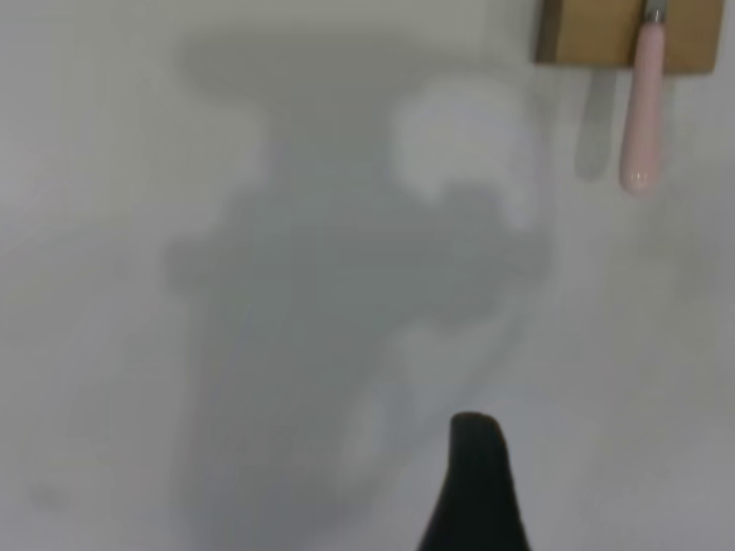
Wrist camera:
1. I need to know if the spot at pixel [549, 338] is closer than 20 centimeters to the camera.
No
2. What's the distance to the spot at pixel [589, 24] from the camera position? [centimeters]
Close to 29.1 centimeters.
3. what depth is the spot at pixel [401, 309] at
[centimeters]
The spot at pixel [401, 309] sits about 34.1 centimeters away.
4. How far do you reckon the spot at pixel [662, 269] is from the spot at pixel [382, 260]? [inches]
About 4.9 inches apart.
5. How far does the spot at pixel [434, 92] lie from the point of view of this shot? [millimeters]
Roughly 327 millimeters.
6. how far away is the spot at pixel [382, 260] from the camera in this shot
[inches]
About 13.3 inches from the camera.
